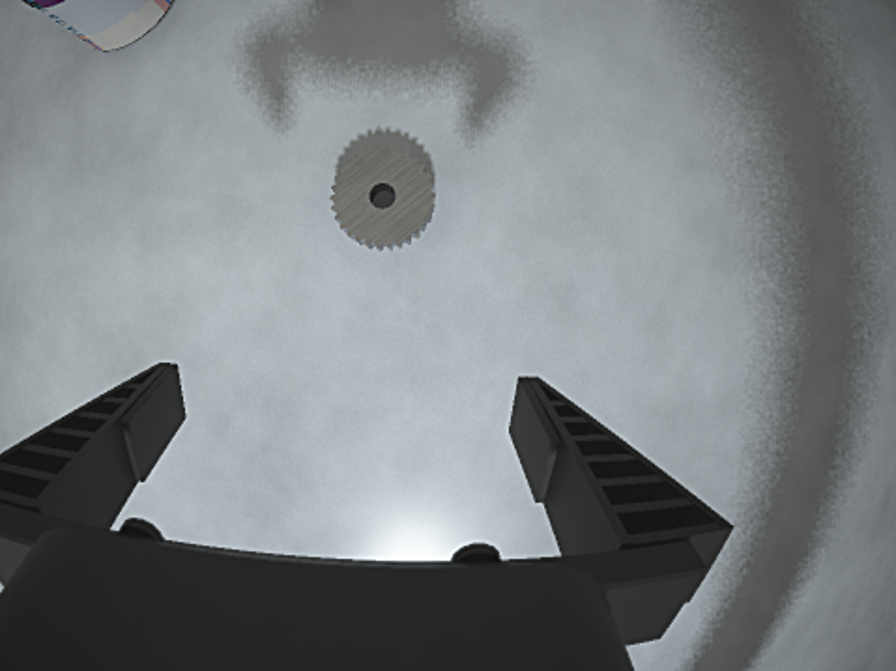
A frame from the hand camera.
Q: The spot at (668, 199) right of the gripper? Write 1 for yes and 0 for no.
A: 1
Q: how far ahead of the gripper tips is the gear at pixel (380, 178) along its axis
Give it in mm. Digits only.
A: 115
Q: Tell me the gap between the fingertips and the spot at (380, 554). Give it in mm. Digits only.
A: 156
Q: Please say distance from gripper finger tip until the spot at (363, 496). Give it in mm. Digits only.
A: 136
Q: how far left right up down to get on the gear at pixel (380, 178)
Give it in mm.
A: 6 right / 37 up
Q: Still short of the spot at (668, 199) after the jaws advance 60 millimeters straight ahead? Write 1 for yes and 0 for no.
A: 1
